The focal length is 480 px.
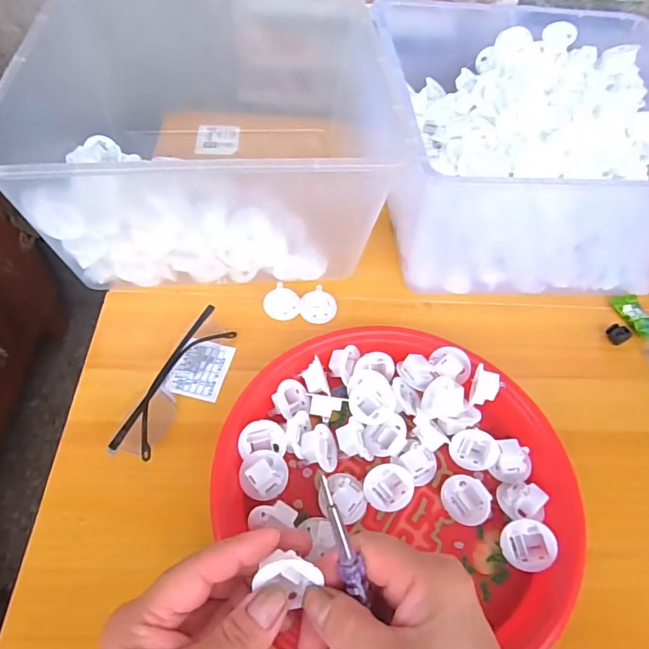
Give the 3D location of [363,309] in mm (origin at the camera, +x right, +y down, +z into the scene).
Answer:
(35, -14, 439)

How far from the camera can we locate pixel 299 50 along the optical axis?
0.613m

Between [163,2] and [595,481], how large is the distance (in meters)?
0.638

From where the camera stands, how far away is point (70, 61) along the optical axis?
1.509ft

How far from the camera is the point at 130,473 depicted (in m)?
0.335

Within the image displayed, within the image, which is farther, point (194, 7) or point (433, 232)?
point (194, 7)

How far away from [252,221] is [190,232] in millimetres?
51

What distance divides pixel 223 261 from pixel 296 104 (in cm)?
34.7

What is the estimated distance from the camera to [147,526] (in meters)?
0.323

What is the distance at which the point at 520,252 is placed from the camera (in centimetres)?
45.3

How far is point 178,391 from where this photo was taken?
0.368 metres

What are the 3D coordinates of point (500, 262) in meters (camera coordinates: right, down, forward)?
(0.163, -0.057, 0.451)

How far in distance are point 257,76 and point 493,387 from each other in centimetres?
50.9

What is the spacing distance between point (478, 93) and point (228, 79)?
0.321 meters

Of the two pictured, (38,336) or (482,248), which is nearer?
(482,248)

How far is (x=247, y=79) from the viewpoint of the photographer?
25.01 inches

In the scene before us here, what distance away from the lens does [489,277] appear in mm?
451

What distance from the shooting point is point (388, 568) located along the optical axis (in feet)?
0.723

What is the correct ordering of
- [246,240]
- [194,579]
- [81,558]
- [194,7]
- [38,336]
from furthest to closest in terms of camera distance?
[38,336]
[194,7]
[246,240]
[81,558]
[194,579]

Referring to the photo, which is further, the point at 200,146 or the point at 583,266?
the point at 200,146

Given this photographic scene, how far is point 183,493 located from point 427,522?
0.556 ft

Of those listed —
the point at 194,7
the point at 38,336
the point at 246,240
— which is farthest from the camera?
the point at 38,336

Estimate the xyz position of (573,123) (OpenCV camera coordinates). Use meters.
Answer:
(0.232, -0.187, 0.458)
